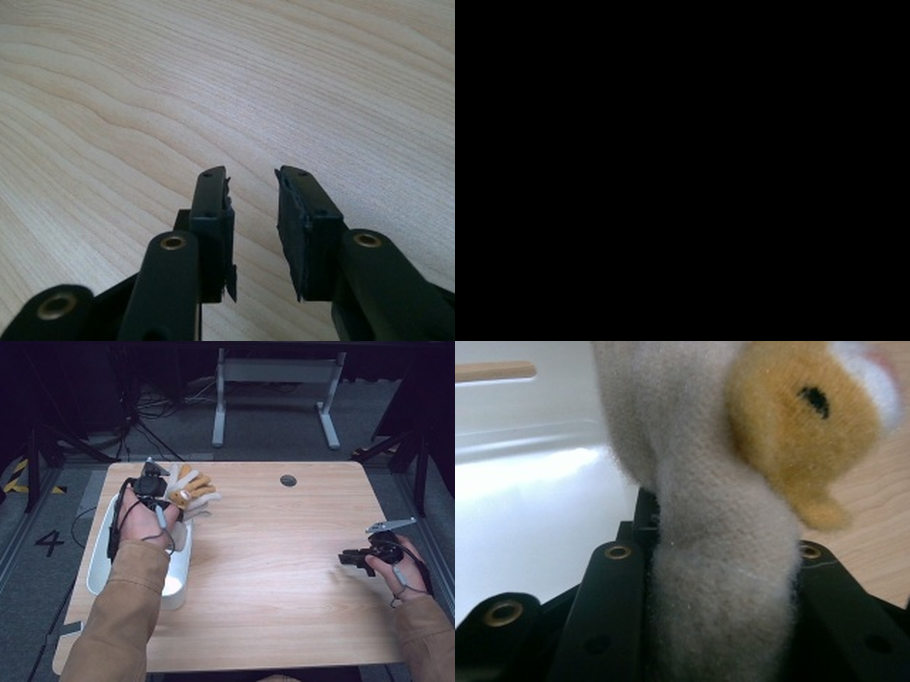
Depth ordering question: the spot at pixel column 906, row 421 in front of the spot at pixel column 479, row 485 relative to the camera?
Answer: No.
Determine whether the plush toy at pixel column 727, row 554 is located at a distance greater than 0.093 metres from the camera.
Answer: No.
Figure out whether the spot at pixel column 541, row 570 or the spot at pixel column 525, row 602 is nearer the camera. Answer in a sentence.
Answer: Measured from the camera, the closer of the spot at pixel column 525, row 602 and the spot at pixel column 541, row 570 is the spot at pixel column 525, row 602.
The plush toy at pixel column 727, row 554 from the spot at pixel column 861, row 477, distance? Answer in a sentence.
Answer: The plush toy at pixel column 727, row 554 and the spot at pixel column 861, row 477 are 0.340 metres apart.
